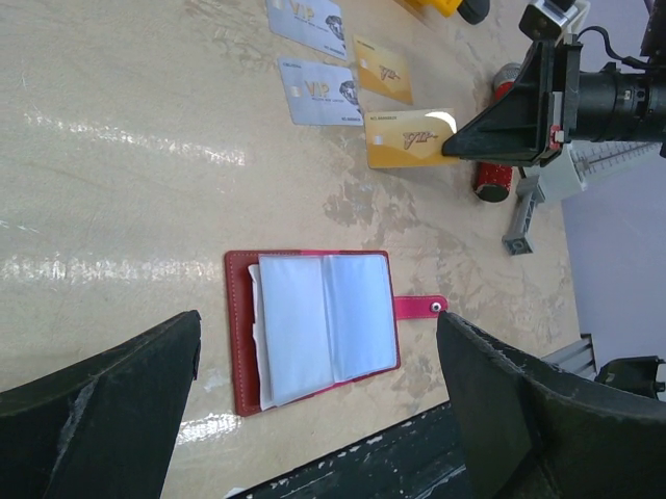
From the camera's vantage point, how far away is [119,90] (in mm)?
225

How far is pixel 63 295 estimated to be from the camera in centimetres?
19.4

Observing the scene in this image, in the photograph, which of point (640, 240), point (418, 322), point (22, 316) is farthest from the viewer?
point (640, 240)

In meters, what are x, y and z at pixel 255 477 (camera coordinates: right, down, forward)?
(-0.052, 0.140, 0.250)

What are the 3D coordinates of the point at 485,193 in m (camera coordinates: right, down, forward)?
(0.181, -0.073, 0.502)

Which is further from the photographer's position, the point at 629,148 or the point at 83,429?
the point at 629,148

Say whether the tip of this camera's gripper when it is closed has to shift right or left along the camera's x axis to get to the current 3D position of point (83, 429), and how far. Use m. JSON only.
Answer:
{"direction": "left", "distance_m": 0.042}

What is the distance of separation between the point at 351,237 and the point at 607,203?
0.60 meters

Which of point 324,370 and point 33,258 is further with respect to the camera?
point 324,370

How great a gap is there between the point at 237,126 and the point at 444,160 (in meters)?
0.20

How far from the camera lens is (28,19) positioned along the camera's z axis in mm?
200

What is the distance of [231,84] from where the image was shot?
0.913 ft

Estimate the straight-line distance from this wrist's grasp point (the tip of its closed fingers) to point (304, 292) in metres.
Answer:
0.13

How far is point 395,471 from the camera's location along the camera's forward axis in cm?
33.4

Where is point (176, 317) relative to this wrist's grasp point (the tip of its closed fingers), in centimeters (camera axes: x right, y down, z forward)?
(-4.5, -0.3, -1.6)

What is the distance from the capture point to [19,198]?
18.7 centimetres

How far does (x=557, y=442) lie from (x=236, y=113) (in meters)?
0.27

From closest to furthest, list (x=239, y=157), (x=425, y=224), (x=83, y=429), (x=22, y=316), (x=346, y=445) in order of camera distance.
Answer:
(x=83, y=429) < (x=22, y=316) < (x=239, y=157) < (x=346, y=445) < (x=425, y=224)

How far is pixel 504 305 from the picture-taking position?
52.3cm

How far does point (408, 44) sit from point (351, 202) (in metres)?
0.23

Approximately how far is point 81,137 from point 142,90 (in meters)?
0.05

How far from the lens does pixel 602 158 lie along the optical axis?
580 mm

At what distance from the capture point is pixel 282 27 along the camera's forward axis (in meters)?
0.32

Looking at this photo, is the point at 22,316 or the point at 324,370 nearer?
the point at 22,316

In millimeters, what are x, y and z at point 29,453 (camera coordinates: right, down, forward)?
(-50, 32, 65)

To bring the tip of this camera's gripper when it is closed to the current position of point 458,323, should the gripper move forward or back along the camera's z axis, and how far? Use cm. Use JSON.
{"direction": "back", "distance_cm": 2.1}

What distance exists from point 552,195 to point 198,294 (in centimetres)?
56.9
